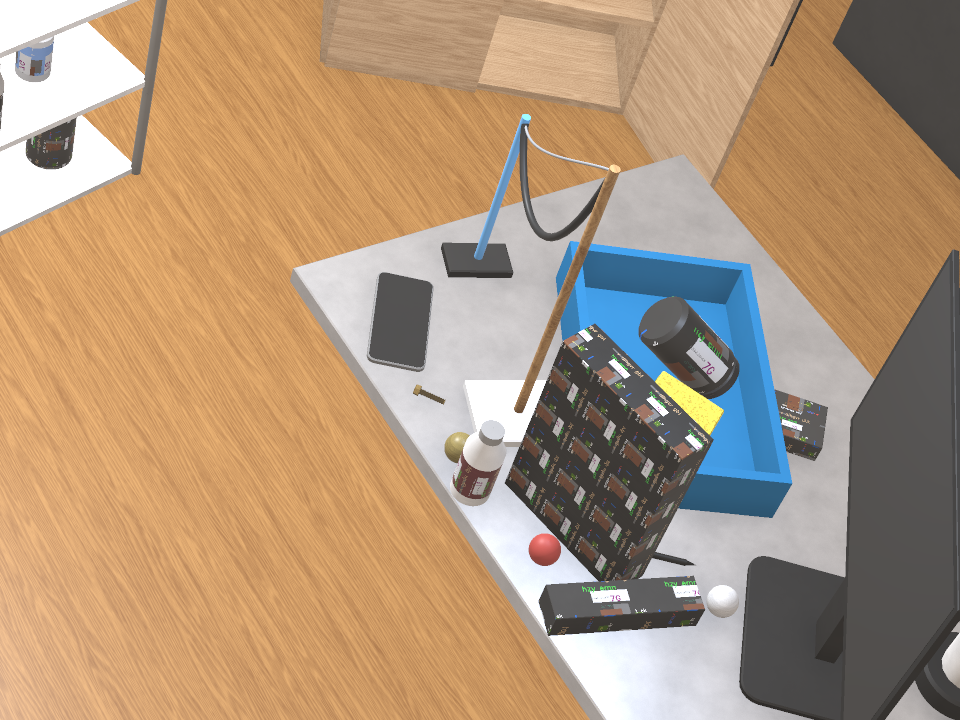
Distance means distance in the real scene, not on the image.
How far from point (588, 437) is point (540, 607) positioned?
0.22 meters

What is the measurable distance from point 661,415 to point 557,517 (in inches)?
10.01

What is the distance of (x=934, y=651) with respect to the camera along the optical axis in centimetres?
202.5

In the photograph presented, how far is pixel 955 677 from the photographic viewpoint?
2.44 m

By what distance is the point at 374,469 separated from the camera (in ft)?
10.89

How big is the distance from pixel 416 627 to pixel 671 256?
76.6 centimetres

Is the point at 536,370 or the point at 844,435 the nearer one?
the point at 536,370

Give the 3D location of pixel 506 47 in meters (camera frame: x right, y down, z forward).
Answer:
(0.054, -0.634, 4.077)

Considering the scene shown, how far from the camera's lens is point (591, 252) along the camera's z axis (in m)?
2.73

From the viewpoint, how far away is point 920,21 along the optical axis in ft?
13.57

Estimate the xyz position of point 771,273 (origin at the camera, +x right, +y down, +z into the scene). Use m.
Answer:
(0.420, -0.125, 2.897)

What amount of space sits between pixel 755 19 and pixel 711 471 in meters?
1.32

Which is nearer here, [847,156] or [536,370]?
[536,370]

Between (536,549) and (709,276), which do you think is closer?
(536,549)

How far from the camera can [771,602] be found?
2.49 metres

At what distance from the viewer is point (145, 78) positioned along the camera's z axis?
3.46m

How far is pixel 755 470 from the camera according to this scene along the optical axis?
8.652 ft
